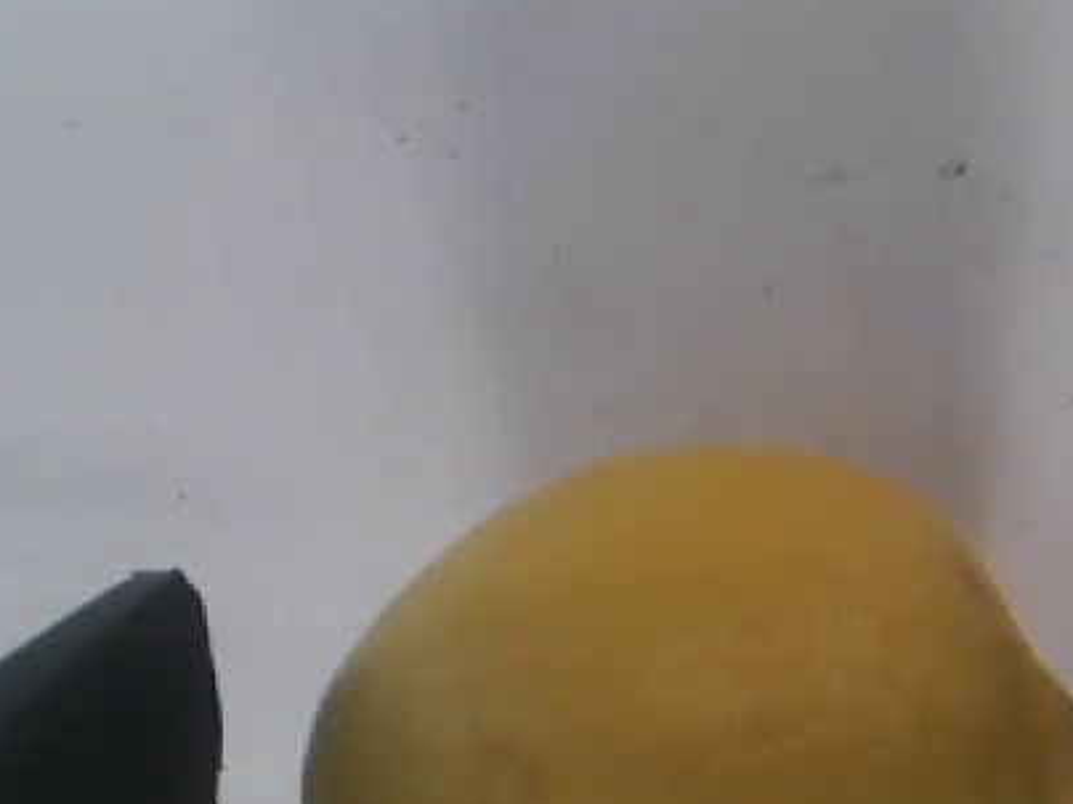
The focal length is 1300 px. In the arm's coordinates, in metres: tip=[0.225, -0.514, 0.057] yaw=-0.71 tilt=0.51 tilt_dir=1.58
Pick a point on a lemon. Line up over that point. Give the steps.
Lemon: at (699, 744)
Where the gripper would land: (712, 661)
Gap right in the picture ~ 0.009 m
Gap up in the picture ~ 0.002 m
Picture right, in the arm's axes = (cos(yaw), sin(yaw)) = (cos(-0.71), sin(-0.71)) = (0.758, -0.652)
Picture up, in the arm's axes = (-sin(yaw), cos(yaw)) = (0.652, 0.758)
Move = gap right * picture right + gap up * picture up = 0.009 * (0.758, -0.652) + 0.002 * (0.652, 0.758) = (0.008, -0.004) m
Goal = tip + move = (0.225, -0.514) + (0.008, -0.004) = (0.233, -0.518) m
Distance to move = sqrt(0.008**2 + (-0.004)**2) = 0.009 m
Lined up already (within 0.02 m)? 0.009 < 0.02, so yes
